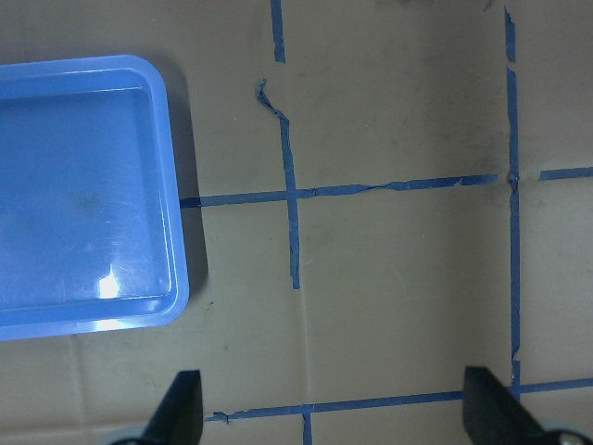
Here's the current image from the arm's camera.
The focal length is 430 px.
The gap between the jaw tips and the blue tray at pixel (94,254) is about 365 millimeters.
